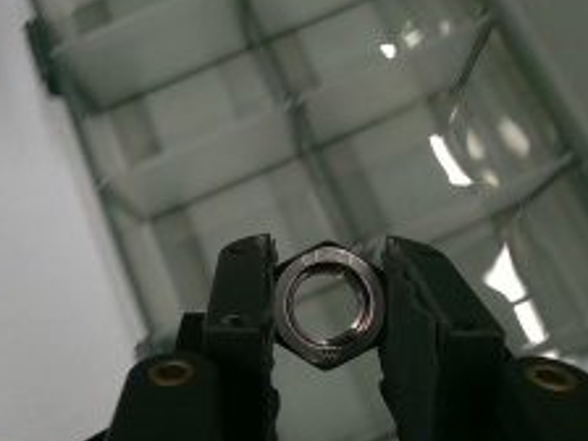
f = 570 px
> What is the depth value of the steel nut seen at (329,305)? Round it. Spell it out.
Eight inches.
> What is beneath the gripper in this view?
A clear compartmented container
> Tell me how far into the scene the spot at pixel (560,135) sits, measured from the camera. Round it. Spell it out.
Eight inches.
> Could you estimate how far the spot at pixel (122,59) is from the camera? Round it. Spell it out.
Eight inches.
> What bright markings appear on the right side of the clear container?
White glare reflections
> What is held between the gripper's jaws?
A metal hex nut
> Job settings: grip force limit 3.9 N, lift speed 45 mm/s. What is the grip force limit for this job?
The grip force limit is 3.9 N.
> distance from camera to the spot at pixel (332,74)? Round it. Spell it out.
Nine inches.
